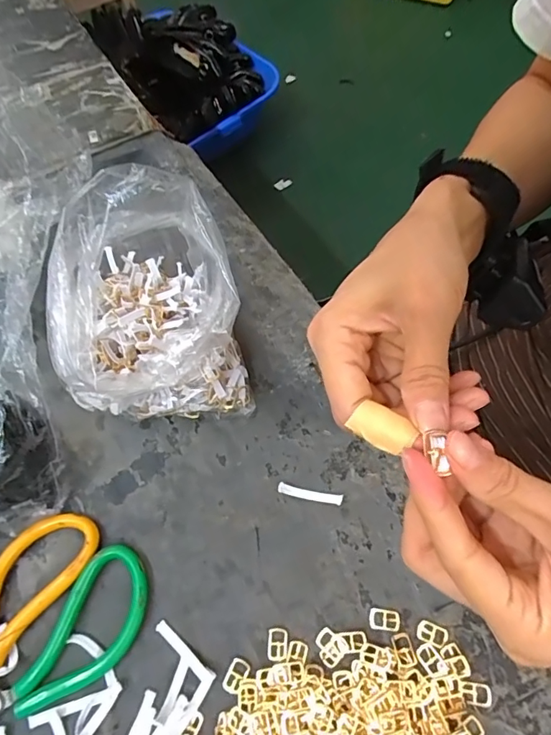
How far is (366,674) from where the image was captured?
0.930ft

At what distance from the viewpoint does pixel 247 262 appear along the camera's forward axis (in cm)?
41.4

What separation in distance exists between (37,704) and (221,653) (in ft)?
0.365

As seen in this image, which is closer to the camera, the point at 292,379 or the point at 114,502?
the point at 114,502

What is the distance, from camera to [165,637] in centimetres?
29.7

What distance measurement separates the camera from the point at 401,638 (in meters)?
0.293

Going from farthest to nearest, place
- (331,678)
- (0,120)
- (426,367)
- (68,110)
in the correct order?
(68,110) > (0,120) > (331,678) > (426,367)

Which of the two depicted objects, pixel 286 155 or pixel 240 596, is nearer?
pixel 240 596

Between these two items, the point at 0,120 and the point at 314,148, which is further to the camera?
the point at 314,148

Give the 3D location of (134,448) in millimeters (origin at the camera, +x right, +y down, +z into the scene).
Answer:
(-106, 61, 352)

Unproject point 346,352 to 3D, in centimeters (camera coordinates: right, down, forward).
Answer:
(3.2, -0.7, 20.9)

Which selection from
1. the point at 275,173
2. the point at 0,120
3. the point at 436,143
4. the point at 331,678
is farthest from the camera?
the point at 436,143

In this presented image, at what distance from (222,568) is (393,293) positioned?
21.8 centimetres

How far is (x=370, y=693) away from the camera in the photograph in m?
0.278

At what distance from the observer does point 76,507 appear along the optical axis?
0.334m

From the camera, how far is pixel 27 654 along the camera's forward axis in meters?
0.297

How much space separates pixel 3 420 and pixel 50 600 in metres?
0.120

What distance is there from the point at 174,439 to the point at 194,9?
1443mm

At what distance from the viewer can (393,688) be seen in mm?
280

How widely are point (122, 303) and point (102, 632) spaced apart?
216mm

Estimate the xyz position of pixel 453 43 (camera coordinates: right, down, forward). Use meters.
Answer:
(0.613, -1.118, 1.622)

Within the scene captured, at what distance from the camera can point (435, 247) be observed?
0.699ft

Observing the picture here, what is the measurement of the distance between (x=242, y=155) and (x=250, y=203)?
14.1cm
